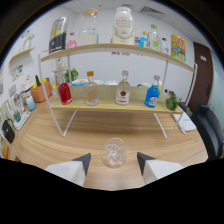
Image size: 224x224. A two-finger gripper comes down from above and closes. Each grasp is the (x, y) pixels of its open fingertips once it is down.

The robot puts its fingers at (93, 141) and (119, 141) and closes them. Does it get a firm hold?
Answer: No

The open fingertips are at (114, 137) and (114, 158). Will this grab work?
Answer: No

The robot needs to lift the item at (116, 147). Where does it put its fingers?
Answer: [[100, 152], [128, 155]]

